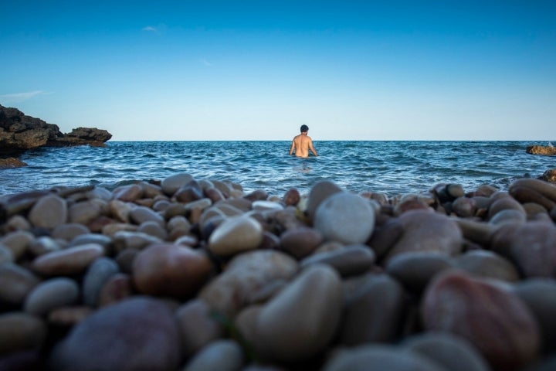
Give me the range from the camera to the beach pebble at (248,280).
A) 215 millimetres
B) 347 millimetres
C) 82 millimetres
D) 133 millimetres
B) 347 millimetres
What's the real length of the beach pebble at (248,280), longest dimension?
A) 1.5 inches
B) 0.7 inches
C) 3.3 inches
C) 3.3 inches
